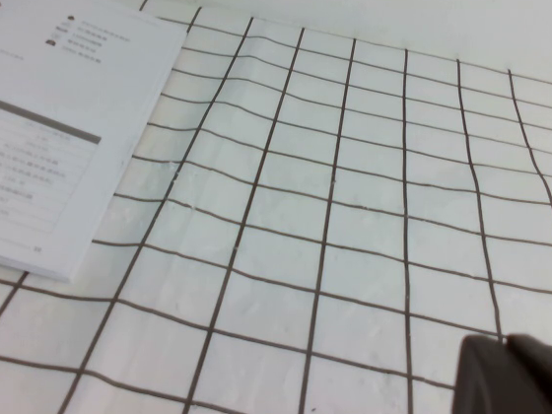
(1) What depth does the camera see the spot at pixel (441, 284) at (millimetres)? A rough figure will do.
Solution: 348 millimeters.
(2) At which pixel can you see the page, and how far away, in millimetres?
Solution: (38, 137), 353 millimeters
